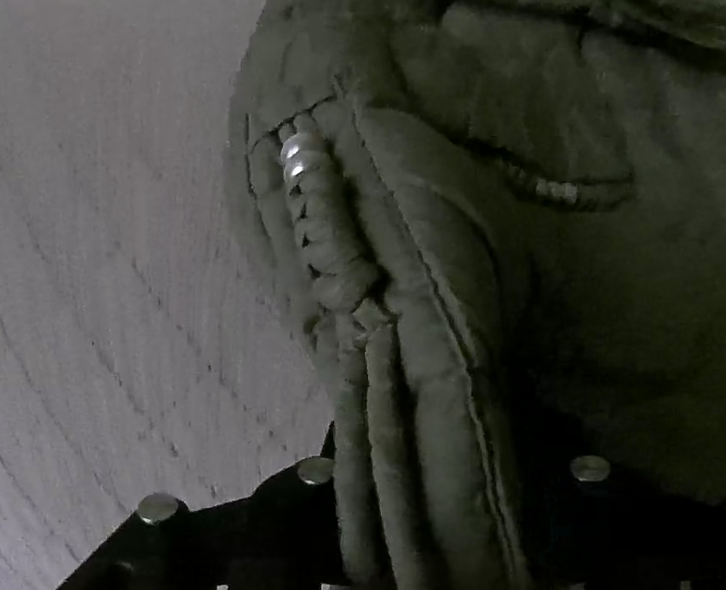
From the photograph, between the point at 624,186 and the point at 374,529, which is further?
the point at 624,186

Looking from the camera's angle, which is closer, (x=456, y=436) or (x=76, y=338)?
(x=456, y=436)

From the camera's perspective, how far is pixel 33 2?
0.26 meters

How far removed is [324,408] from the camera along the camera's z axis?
0.19m

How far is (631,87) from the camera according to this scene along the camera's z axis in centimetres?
25.3

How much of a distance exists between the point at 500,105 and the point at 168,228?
154 millimetres

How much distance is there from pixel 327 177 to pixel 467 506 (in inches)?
3.22

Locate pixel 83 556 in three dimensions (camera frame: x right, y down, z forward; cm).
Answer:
(-10.4, 9.6, 15.4)

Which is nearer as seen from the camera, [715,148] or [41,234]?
[41,234]

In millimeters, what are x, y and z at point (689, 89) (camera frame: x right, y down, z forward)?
(206, -129, 269)

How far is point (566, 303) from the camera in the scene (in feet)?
0.64

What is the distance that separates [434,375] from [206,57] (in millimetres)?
231

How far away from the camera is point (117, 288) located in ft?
0.64

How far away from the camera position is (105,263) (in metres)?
0.20

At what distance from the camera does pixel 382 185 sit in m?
0.12

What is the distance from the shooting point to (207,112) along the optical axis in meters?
0.24
